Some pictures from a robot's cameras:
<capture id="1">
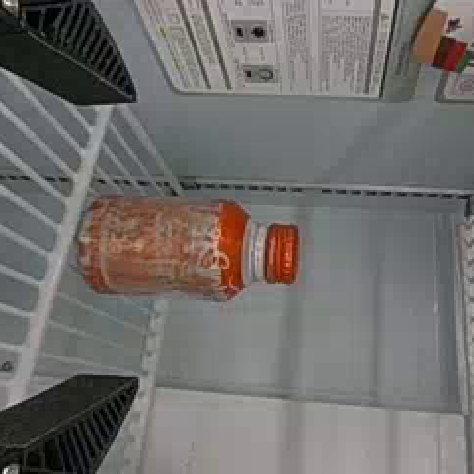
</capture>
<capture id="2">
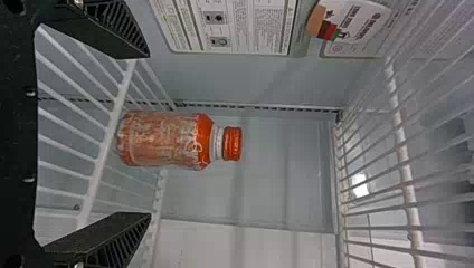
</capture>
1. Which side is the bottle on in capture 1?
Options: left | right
left
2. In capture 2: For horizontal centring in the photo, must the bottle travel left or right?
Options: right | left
right
